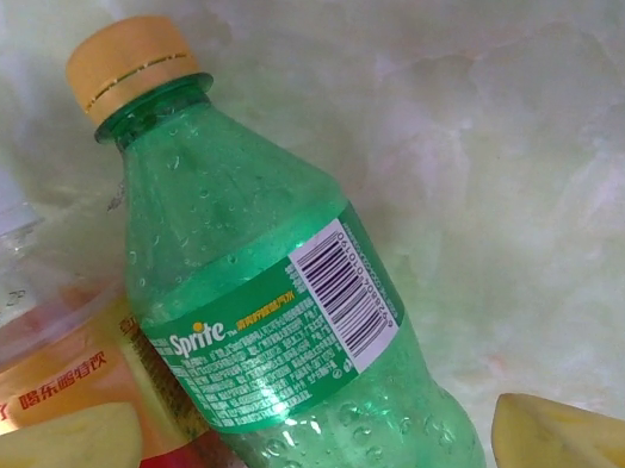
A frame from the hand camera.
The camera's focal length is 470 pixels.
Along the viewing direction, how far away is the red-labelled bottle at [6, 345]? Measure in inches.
3.8 inches
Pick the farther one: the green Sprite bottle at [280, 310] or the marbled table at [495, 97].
the marbled table
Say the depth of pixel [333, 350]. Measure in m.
0.100 meters
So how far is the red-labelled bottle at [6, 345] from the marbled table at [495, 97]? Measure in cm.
14.7 centimeters
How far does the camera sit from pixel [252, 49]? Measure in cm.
13.4 centimeters
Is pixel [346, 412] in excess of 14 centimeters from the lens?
no
